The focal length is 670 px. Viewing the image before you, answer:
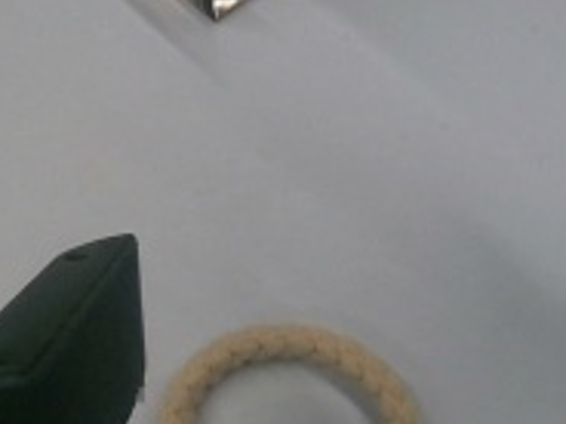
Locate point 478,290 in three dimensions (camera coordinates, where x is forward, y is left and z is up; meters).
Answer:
(0.166, -0.049, -0.020)

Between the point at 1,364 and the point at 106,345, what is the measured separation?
0.02 metres

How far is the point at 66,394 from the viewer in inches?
2.77

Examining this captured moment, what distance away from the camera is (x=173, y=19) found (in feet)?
0.68

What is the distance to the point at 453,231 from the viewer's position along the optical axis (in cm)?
17.4

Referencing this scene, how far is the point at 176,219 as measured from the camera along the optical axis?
176 millimetres

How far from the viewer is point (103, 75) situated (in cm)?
19.8

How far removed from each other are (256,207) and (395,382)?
0.06 meters

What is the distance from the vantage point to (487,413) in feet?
0.50

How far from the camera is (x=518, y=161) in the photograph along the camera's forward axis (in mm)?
183

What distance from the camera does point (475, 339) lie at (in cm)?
16.0

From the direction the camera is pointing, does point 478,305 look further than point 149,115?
No

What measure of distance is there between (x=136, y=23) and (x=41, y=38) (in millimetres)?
29

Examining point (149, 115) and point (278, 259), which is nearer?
point (278, 259)

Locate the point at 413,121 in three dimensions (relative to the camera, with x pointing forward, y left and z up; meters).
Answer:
(0.190, -0.037, 0.026)

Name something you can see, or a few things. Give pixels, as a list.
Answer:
- cream braided cord ring (287, 345)

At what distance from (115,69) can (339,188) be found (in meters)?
0.08
